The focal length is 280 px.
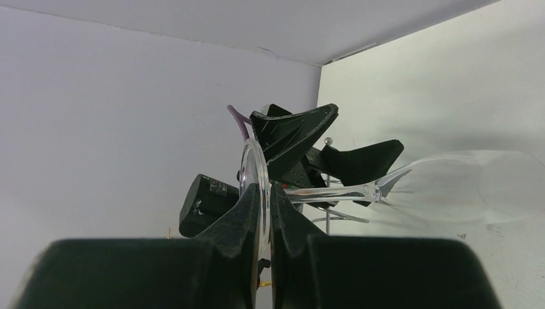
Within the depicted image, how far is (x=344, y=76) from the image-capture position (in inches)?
24.75

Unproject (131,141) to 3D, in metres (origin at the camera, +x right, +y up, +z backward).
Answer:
(-0.323, 0.028, -0.645)

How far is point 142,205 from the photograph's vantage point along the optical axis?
0.668 metres

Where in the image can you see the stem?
(334, 192)

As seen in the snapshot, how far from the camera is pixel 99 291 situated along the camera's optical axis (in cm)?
3.0

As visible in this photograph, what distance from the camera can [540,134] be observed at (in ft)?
0.890

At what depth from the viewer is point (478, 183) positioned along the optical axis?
321mm

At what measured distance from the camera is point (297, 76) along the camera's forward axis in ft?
2.430

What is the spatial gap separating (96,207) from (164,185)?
0.156m

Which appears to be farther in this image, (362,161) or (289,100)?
(289,100)

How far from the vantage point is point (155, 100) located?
65.0 cm

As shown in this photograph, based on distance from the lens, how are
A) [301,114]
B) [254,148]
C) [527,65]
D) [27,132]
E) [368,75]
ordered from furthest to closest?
[27,132]
[368,75]
[527,65]
[301,114]
[254,148]

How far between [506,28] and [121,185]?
0.735 meters

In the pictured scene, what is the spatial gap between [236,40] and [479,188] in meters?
0.536

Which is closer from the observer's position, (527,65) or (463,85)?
(527,65)

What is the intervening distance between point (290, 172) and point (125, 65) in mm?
541

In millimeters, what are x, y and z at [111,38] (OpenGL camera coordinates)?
(-350, 253, -609)

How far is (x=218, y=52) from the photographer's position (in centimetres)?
67.7
